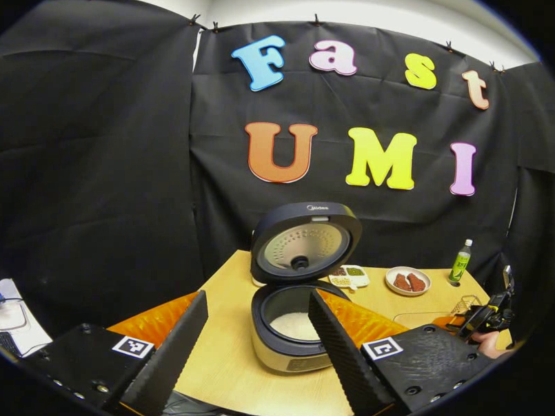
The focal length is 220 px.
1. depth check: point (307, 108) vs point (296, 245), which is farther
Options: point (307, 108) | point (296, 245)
point (307, 108)
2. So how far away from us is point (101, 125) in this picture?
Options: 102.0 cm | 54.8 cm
54.8 cm
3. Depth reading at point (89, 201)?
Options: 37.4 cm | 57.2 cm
57.2 cm
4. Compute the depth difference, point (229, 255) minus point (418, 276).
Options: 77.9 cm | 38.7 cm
38.7 cm
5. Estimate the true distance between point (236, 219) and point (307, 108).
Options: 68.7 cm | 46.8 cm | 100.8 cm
68.7 cm
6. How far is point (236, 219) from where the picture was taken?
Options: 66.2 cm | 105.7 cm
105.7 cm
